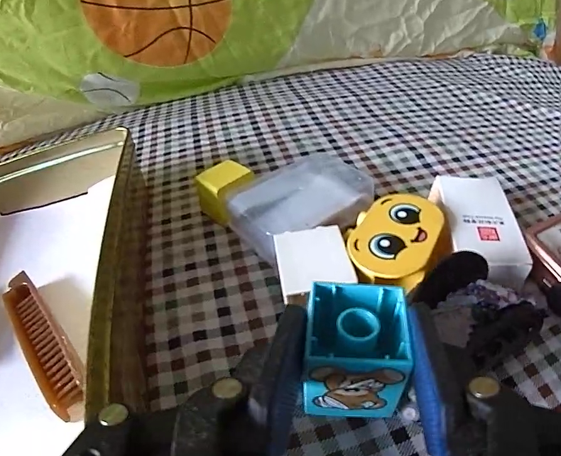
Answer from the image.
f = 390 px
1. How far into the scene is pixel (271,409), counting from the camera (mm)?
77
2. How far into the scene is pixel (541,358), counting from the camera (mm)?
140
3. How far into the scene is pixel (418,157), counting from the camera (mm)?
280
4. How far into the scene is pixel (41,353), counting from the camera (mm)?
152
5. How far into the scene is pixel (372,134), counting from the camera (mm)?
316
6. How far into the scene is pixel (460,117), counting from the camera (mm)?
336
